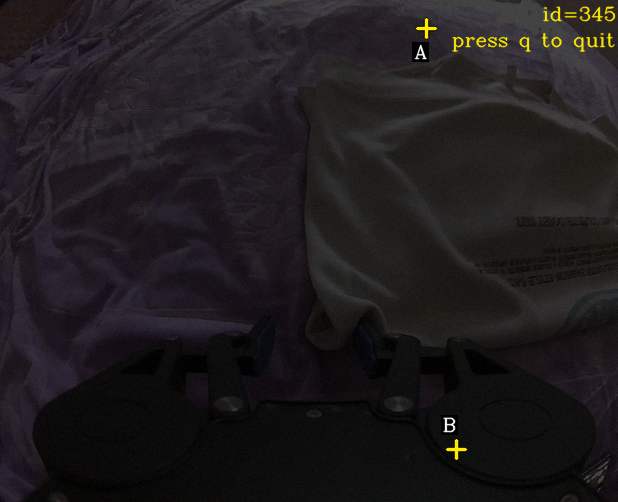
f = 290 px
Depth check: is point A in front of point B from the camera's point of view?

no

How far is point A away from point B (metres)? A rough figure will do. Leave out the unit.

0.52

